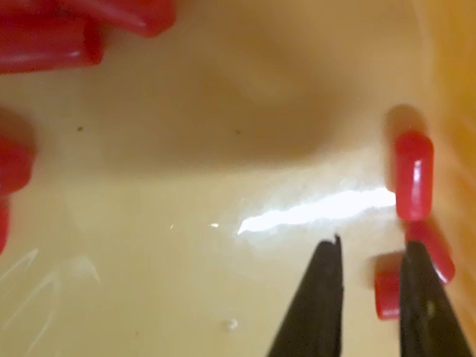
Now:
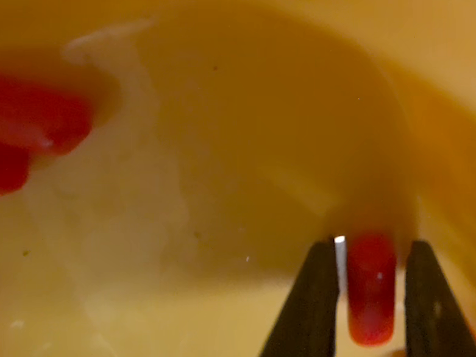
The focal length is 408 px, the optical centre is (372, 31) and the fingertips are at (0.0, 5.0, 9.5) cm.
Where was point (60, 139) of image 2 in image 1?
[151, 23]
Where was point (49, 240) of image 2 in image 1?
[105, 119]
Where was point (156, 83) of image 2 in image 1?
out of view
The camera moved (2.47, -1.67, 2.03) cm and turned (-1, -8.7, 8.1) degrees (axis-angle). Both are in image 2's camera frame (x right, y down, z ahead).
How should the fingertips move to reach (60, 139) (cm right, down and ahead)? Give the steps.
Match in image 1: (151, 23)
Lens distortion: small
With the camera's turn undone = (151, 23) rotated by (1, 8.7, -8.1) degrees = (226, 42)
Parallax in x = 226 − 60 = 166 px
Pixels from centre = 226 − 372 = -146 px
Depth = (focal length × move right − pixels from centre × move ahead) ÷ parallax = (408 × 2.47 − (-146) × 2.03) ÷ 166 = (1007.76 − (-296.38)) ÷ 166 = 1304.14 ÷ 166 = 7.9 cm
Right of the camera = (x − centre x) × depth ÷ focal length = (60 − 372) × 7.9 ÷ 408 = -6.0 cm
Down from the camera = (y − centre y) × depth ÷ focal length = (139 − 31) × 7.9 ÷ 408 = 2.1 cm
From the fingertips = (right, down, depth) − fingertips = (-6.0, 2.1, 7.9) − (0.0, 5.0, 9.5) = (-6.0, -2.9, -1.6) cm
Would closing now pinch that exact spot? no
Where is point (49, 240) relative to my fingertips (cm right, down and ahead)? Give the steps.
Match in image 1: (105, 119)
Lens distortion: small
With the camera's turn undone = (105, 119) rotated by (1, 8.7, -8.1) degrees = (200, 135)
Parallax in x = 200 − 49 = 151 px
Pixels from centre = 200 − 372 = -172 px
Depth = (focal length × move right − pixels from centre × move ahead) ÷ parallax = (408 × 2.47 − (-172) × 2.03) ÷ 151 = (1007.76 − (-349.16)) ÷ 151 = 1356.92 ÷ 151 = 9.0 cm
Right of the camera ≈ -7.1 cm
Down from the camera ≈ 4.3 cm
From the fingertips = (right, down, depth) − fingertips = (-7.1, 4.3, 9.0) − (0.0, 5.0, 9.5) = (-7.1, -0.7, -0.5) cm
Would closing now pinch that exact spot? no
